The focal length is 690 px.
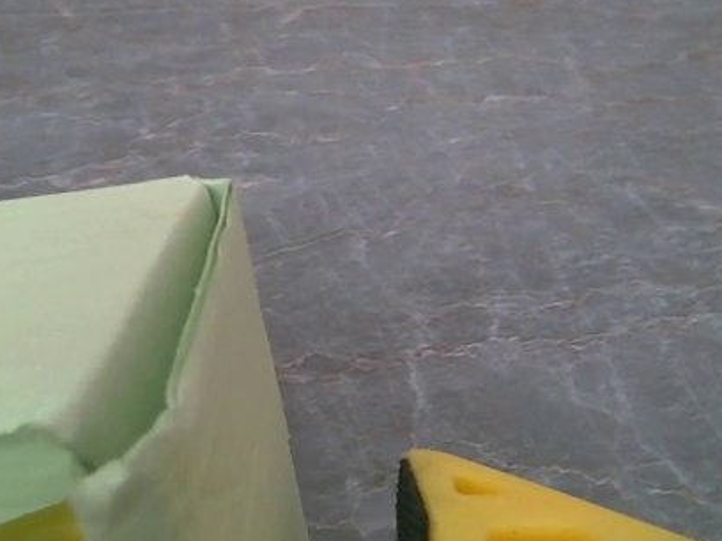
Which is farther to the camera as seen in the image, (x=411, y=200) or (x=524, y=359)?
(x=411, y=200)

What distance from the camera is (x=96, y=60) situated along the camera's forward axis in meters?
0.369

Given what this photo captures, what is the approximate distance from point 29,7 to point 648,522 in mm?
422

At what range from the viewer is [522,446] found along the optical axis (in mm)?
228

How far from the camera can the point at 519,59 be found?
1.272ft

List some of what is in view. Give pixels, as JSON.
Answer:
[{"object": "box", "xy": [222, 476]}]

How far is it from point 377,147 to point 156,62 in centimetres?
14.0

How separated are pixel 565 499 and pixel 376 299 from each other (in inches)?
7.43

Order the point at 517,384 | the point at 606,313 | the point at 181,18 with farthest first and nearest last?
1. the point at 181,18
2. the point at 606,313
3. the point at 517,384

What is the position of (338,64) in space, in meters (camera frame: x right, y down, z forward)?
(-0.012, -0.114, 0.376)

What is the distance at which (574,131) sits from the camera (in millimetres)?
344

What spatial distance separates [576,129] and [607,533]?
0.301m

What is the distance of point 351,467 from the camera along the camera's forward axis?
22.0 centimetres

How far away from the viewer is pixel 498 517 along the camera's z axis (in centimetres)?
7.3

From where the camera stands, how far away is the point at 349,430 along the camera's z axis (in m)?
0.228

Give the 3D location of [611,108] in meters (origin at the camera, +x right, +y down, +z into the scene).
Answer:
(0.129, -0.084, 0.358)

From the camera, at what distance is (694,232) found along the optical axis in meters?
0.299

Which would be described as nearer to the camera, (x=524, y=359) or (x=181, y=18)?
(x=524, y=359)
